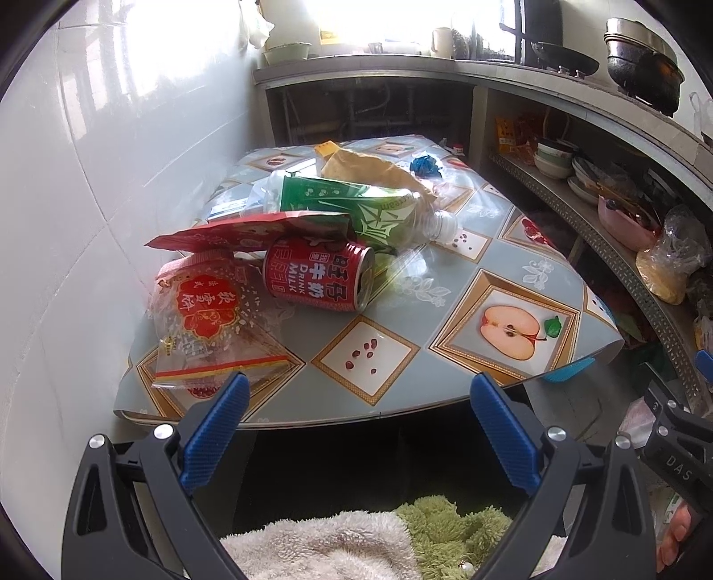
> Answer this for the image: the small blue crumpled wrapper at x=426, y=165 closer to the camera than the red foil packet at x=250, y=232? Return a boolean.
False
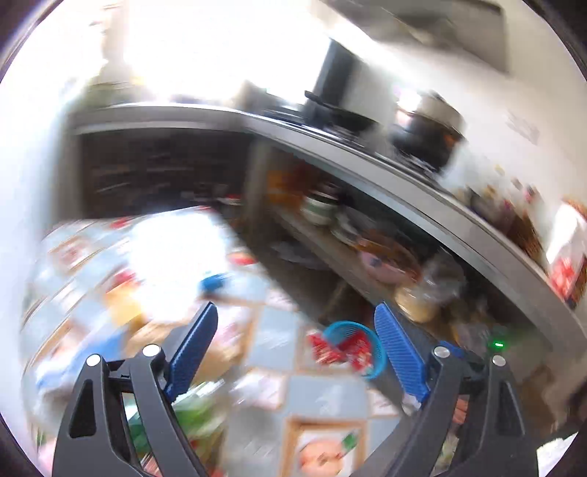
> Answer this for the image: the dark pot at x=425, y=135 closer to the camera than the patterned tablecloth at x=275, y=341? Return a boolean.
False
